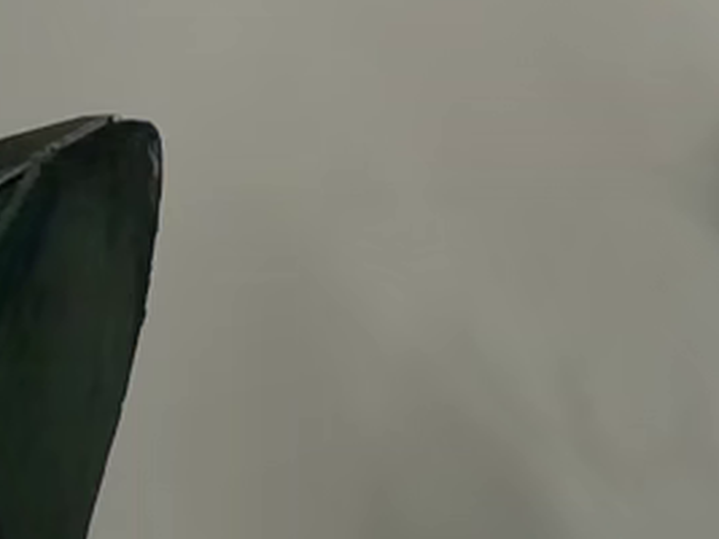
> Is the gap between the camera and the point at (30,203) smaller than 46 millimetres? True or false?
False.
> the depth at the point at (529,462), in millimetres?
The depth is 147 millimetres.
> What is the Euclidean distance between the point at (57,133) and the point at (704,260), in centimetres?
Just about 11 centimetres.
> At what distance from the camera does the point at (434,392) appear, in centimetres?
It's about 15 centimetres away.
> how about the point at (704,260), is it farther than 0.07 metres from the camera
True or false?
True.
